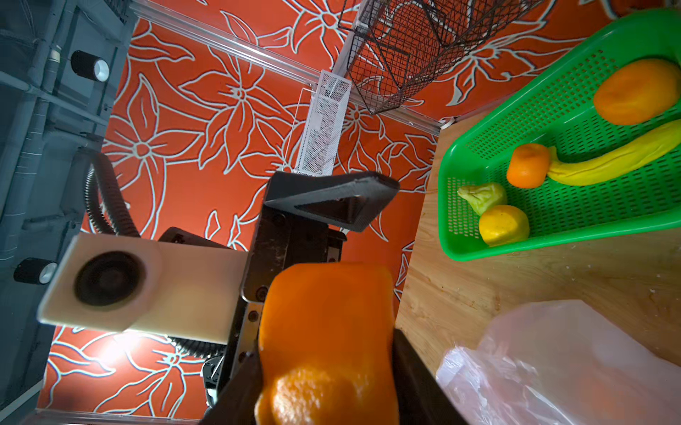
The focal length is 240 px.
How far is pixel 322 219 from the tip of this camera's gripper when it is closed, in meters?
0.067

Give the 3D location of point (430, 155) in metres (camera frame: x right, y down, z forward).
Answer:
(0.348, -0.169, 0.848)

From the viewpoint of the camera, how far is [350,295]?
0.265 feet

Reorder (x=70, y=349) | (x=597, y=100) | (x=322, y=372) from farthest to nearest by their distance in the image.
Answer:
(x=70, y=349)
(x=597, y=100)
(x=322, y=372)

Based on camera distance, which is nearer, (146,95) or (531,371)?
(531,371)

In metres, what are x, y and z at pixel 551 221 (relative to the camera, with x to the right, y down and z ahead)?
(0.376, 0.025, 0.408)

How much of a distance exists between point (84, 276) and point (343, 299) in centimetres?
10.3

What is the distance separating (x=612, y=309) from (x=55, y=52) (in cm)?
290.8

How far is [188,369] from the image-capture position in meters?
0.681

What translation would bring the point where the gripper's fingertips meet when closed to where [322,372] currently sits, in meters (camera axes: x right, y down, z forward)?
(-0.002, -0.003, -0.022)

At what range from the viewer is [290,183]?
0.129 meters

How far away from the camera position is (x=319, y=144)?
0.621 metres

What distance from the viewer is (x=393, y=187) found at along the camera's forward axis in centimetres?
9.4

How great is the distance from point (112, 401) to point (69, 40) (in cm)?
251.0

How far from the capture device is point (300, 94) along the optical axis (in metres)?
0.737

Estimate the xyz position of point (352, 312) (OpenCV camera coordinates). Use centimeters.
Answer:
(0.6, 3.3, 7.9)

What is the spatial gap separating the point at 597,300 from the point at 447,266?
296mm

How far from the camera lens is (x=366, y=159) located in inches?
31.29

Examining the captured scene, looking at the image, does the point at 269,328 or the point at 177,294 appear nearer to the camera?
the point at 269,328

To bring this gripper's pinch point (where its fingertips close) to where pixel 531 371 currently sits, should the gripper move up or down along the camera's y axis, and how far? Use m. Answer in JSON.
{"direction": "down", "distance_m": 0.088}

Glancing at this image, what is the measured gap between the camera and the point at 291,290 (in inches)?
3.25

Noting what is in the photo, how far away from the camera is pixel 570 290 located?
0.365m

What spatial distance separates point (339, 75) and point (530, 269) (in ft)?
1.919

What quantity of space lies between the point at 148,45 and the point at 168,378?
2.832 ft

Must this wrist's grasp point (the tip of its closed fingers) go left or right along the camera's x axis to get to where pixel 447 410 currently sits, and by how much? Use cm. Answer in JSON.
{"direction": "right", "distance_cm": 2.9}

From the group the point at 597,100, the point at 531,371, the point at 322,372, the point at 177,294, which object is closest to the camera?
the point at 322,372

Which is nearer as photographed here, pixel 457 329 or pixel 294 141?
pixel 457 329
